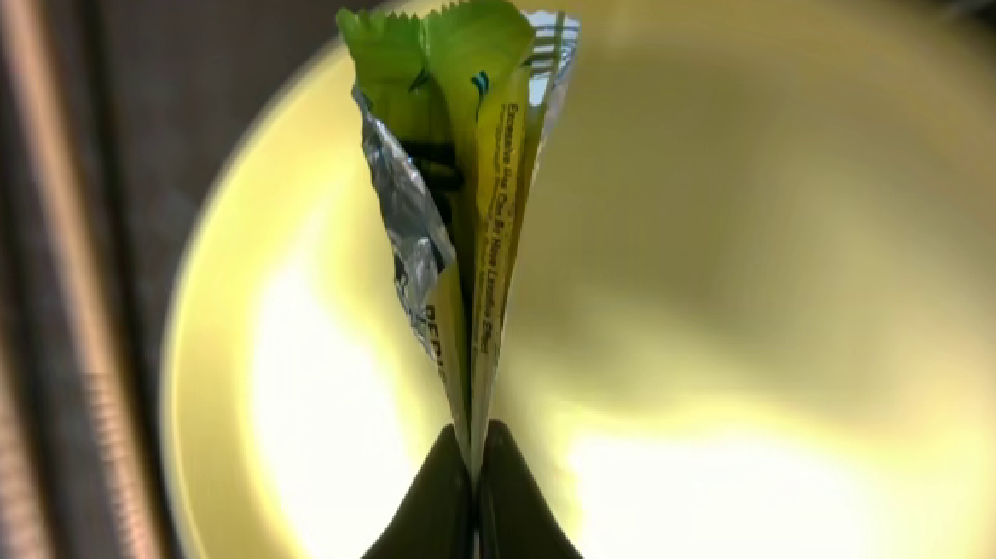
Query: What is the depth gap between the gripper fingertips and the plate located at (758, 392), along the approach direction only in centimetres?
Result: approximately 2.3 cm
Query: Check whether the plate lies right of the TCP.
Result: yes
